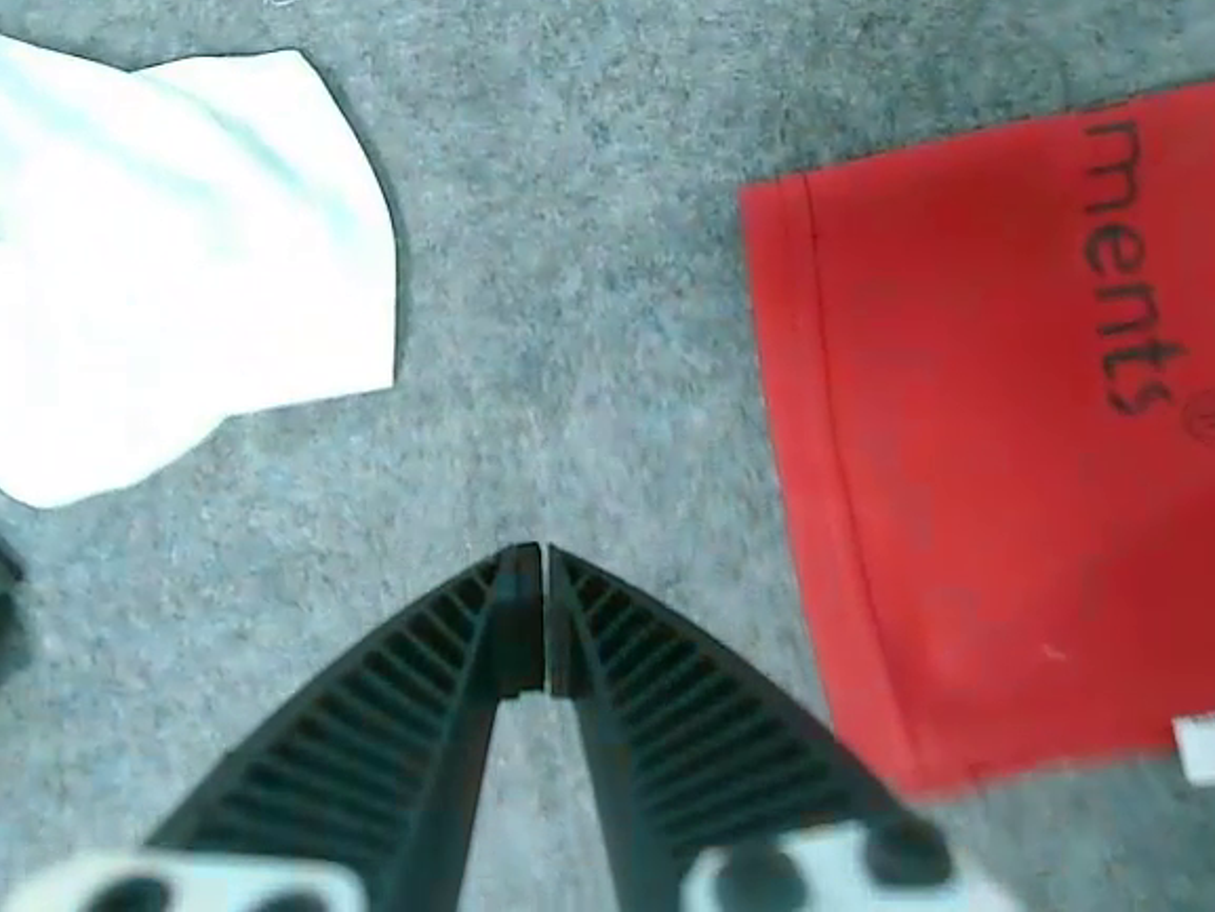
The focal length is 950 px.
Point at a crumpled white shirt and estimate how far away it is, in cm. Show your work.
Position in the image: (137, 304)
Endpoints: (161, 66), (161, 468)
Apparent span = 468 - 66 = 402 px
True span ≈ 11.0 cm
Depth = focal length * true span / apparent span = 950 * 11.0 / 402 = 26.0 cm
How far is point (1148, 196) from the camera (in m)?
0.218
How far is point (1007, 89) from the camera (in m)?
0.230
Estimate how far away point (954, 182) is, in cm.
22.5
